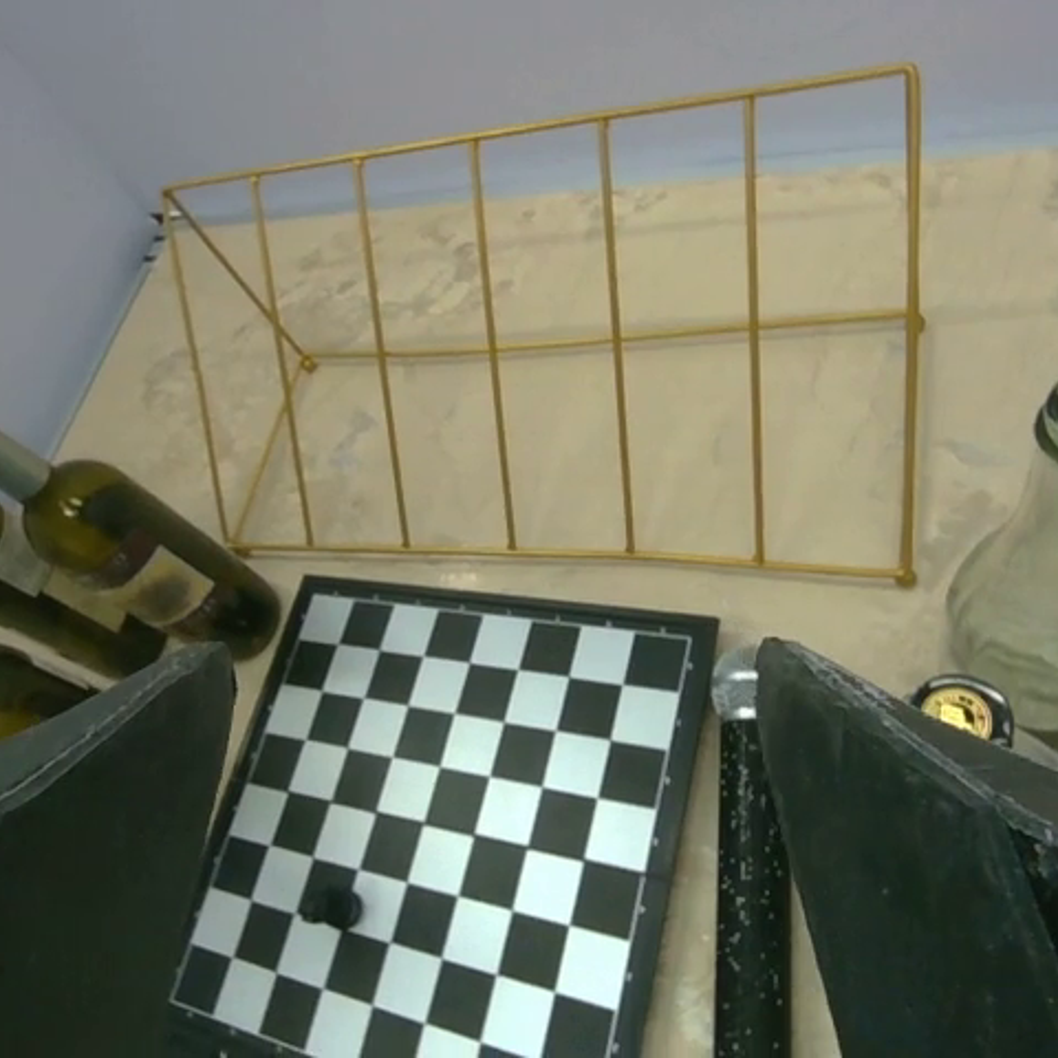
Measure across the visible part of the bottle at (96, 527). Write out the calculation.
Physical span ≈ 6.9 cm
Edges: (66, 572), (130, 479)
Span in pixels = √((130 - 66)² + (572 - 479)²) = 113 px
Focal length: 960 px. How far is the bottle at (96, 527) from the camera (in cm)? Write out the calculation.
Depth = focal length × physical span / span in pixels = 960 × 6.9 / 113 = 58.6 cm
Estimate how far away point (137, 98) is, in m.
0.939
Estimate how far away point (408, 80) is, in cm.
83.1
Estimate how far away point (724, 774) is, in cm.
52.9
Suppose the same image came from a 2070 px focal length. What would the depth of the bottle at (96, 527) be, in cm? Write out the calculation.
Depth = focal length × physical span / span in pixels = 2070 × 6.9 / 113 = 126.4 cm
